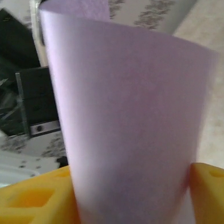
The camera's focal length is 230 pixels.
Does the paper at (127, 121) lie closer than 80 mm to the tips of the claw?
Yep
